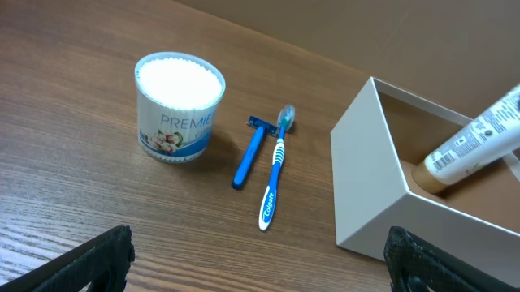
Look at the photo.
true length of the round white-lidded jar: 4.3 in
width of the container at column 174, row 126: 2.7 in
Distance (the blue toothbrush at column 288, row 113, the container at column 174, row 126): 6.8 in
